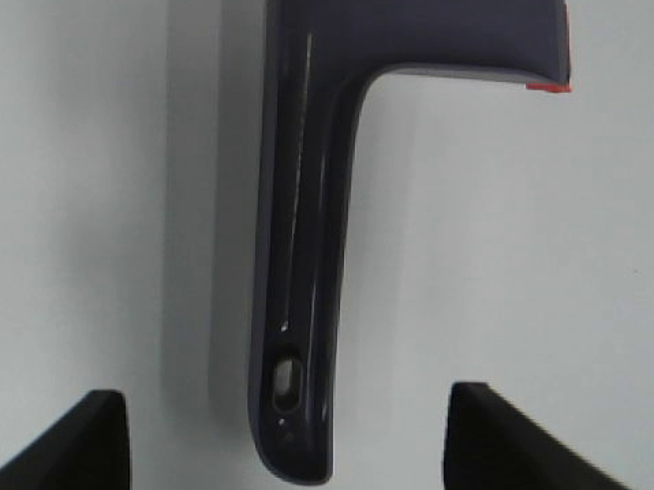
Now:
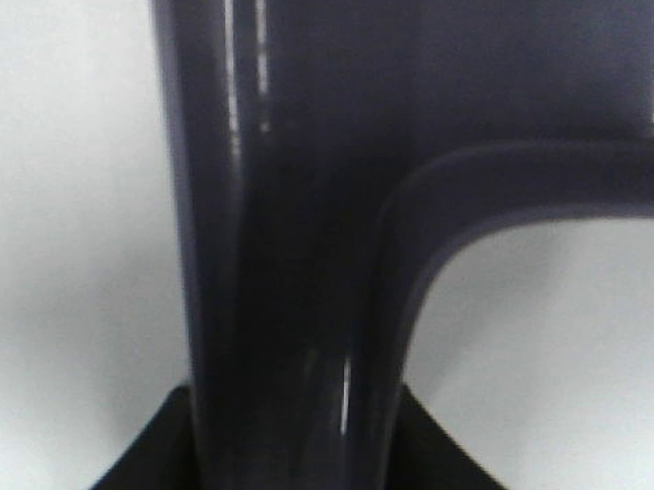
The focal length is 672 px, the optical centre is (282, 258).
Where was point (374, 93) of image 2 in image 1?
[298, 36]
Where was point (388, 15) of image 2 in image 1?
[302, 5]
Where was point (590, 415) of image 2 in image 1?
[402, 219]
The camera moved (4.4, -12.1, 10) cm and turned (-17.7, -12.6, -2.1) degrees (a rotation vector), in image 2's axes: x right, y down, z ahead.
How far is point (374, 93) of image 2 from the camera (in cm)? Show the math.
Same point in image 1: (298, 36)
Lens distortion: small
Corrected for the turn = (298, 36) rotated by (17.7, 12.6, 2.1) degrees = (481, -240)
Shift in y = -240 - 93 = -333 px
Pixels from centre = -240 - 258 = -498 px
Depth = (focal length * move down - pixels from centre * move ahead) / shift = (672 * (-12.1) - (-498) * 10) / (-333) = (-8131.2 - (-4980)) / (-333) = -3151.2 / (-333) = 9.5 cm
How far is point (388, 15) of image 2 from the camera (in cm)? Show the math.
Same point in image 1: (302, 5)
Lens distortion: small
Corrected for the turn = (302, 5) rotated by (17.7, 12.6, 2.1) degrees = (490, -286)
Shift in y = -286 - 15 = -301 px
Pixels from centre = -286 - 258 = -544 px
Depth = (focal length * move down - pixels from centre * move ahead) / shift = (672 * (-12.1) - (-544) * 10) / (-301) = (-8131.2 - (-5440)) / (-301) = -2691.2 / (-301) = 8.9 cm
